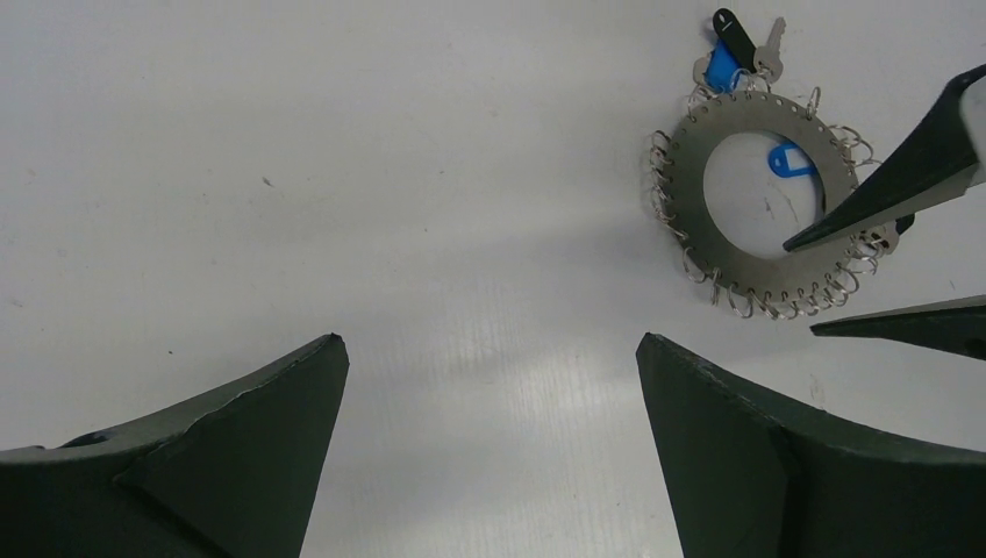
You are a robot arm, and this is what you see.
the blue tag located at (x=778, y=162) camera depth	33.1 cm
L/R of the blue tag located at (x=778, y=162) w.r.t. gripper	right
